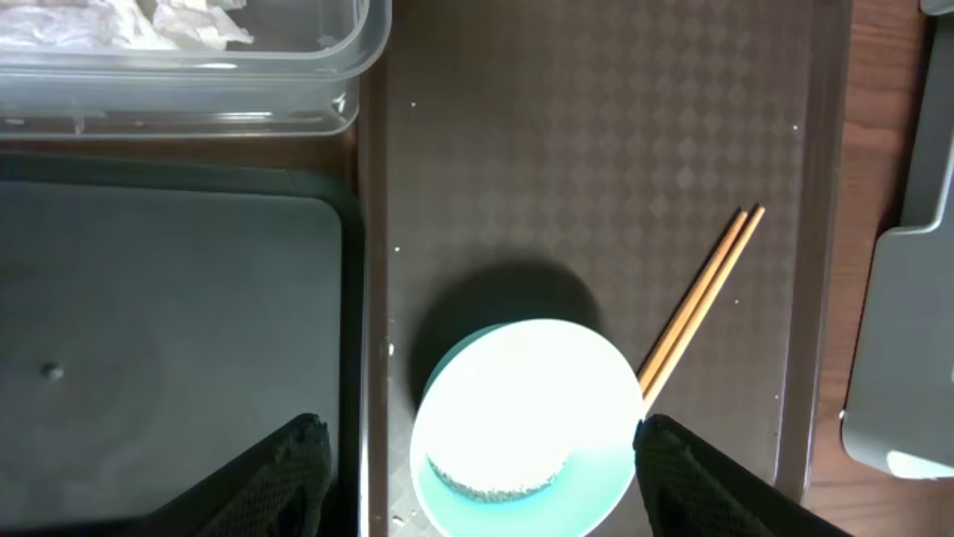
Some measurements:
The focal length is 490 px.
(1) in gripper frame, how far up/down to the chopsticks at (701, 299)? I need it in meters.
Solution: down 0.080
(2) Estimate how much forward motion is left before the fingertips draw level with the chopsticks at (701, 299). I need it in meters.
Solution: 0.197
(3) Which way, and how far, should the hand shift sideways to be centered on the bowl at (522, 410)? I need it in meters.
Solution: right 0.024
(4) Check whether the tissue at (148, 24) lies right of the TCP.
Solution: no
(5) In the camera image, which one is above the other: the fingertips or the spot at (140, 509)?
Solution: the fingertips
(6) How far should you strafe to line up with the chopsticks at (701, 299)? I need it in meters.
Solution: right 0.141
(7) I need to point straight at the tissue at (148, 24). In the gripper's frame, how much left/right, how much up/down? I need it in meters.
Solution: left 0.123; up 0.076
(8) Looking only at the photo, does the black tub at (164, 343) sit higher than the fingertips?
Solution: yes
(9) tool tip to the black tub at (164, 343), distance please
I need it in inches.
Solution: 7.8
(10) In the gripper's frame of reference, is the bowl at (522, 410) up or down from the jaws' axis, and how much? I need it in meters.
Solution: down 0.120
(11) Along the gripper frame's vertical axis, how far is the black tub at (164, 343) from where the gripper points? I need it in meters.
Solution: down 0.059
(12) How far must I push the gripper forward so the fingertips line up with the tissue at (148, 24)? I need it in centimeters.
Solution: 12.9
